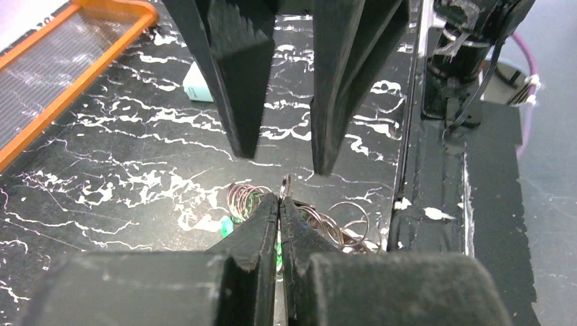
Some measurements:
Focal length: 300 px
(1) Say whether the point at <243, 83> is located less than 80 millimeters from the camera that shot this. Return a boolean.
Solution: false
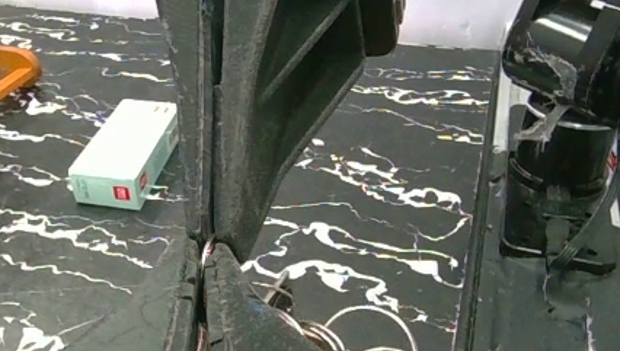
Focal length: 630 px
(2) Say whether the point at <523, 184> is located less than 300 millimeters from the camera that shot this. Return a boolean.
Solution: false
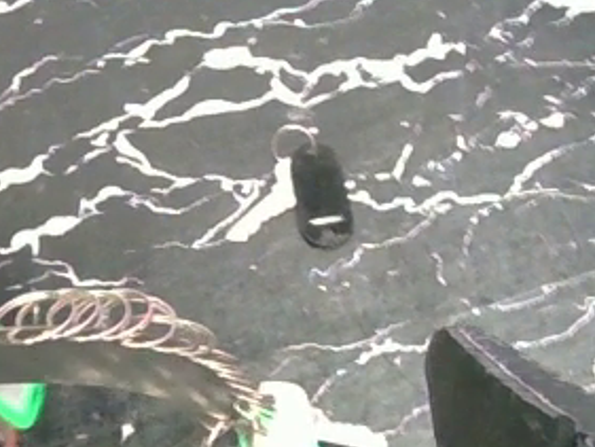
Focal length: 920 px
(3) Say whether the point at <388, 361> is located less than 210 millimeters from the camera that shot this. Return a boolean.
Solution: false
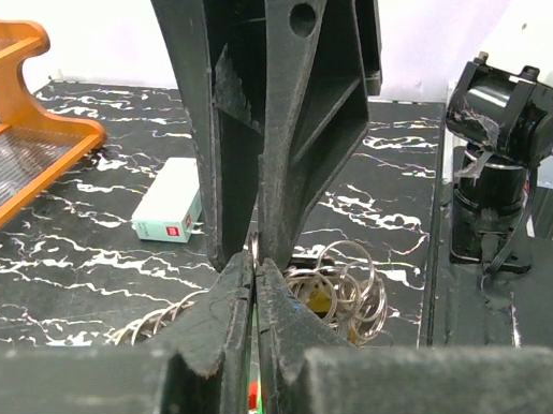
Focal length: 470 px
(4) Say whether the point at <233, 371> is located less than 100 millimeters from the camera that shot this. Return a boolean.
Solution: true
